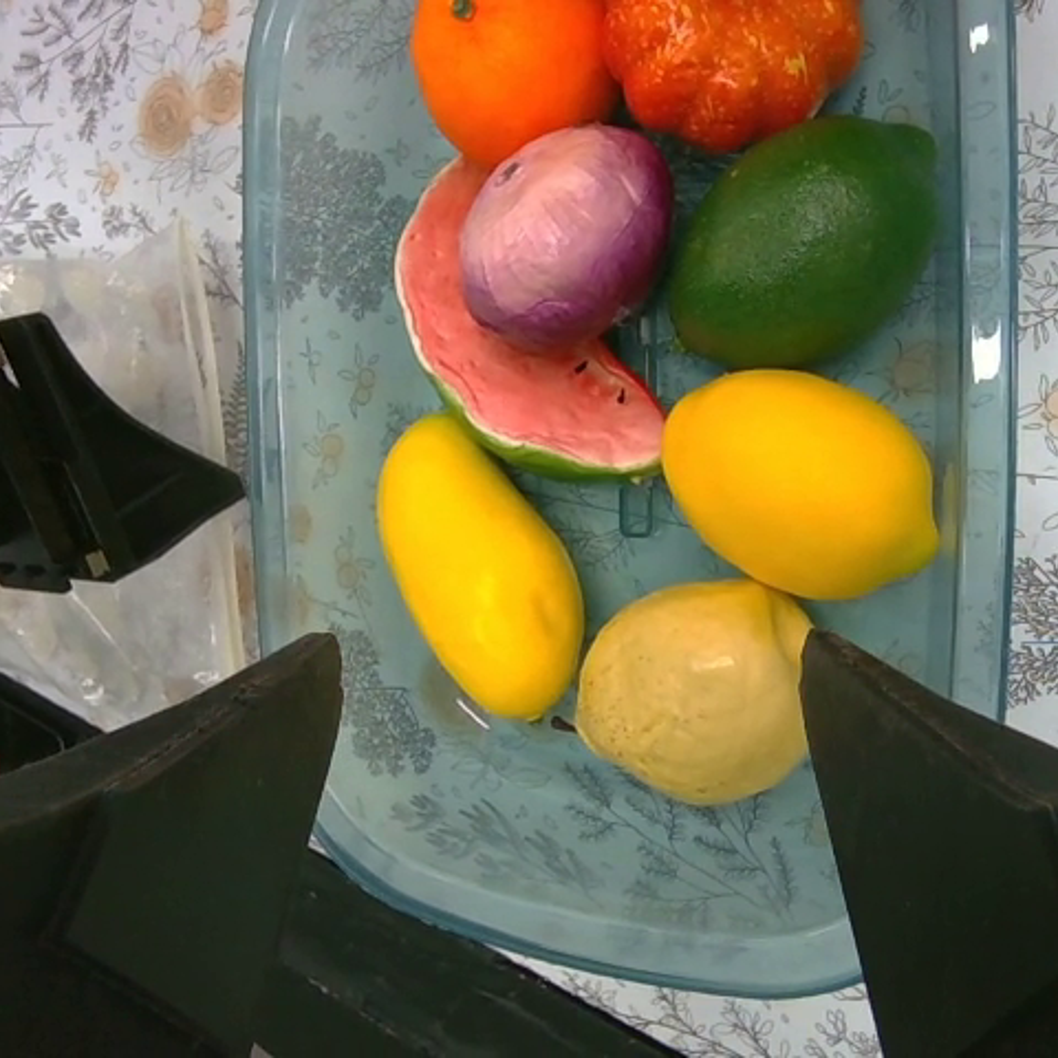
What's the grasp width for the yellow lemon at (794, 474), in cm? 7.6 centimetres
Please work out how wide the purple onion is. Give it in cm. 6.4 centimetres
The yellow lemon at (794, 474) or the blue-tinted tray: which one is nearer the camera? the yellow lemon
